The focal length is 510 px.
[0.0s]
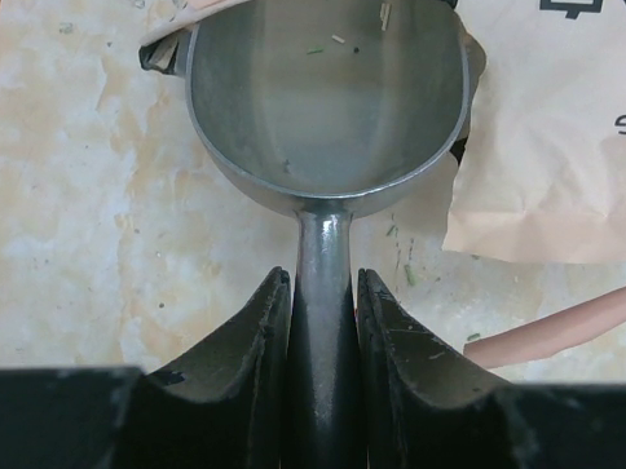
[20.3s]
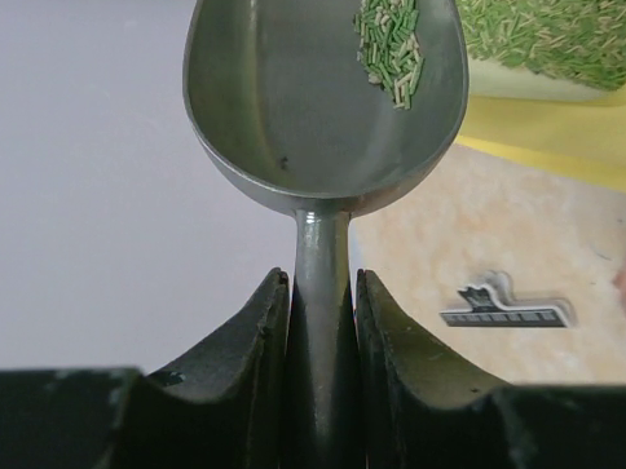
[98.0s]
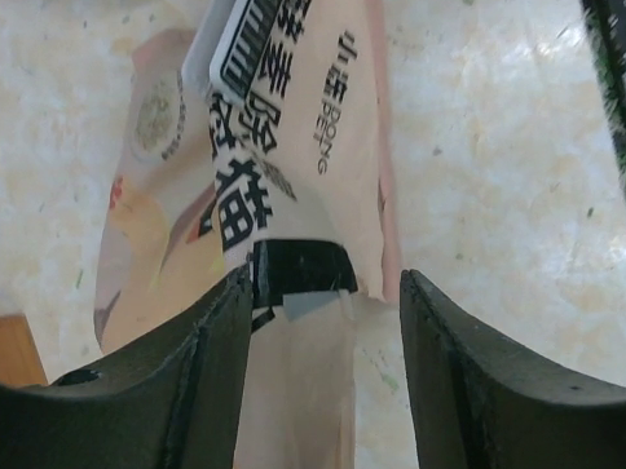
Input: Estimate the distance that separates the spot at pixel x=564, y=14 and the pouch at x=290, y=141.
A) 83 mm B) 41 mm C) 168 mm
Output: C
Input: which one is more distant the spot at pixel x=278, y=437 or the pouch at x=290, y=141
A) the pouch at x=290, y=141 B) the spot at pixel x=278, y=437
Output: A
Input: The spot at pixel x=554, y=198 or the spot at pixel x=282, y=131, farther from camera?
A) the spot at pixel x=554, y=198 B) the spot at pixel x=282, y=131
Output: A
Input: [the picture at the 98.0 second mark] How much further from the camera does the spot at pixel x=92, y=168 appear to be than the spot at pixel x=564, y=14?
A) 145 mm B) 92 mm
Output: B
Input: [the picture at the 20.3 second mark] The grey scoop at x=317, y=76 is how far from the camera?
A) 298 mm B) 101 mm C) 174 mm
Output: C
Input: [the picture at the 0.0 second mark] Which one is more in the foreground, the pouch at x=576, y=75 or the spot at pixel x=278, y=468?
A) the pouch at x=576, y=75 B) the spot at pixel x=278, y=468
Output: B
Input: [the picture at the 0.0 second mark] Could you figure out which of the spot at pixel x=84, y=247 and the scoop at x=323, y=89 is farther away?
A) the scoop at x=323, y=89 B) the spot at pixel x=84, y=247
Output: B
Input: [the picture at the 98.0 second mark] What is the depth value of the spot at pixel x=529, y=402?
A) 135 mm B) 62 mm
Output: B
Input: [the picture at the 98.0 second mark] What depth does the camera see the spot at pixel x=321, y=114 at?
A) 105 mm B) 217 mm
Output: B
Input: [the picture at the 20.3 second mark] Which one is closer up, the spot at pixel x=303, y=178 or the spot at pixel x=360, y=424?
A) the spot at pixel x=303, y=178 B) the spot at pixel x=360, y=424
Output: B
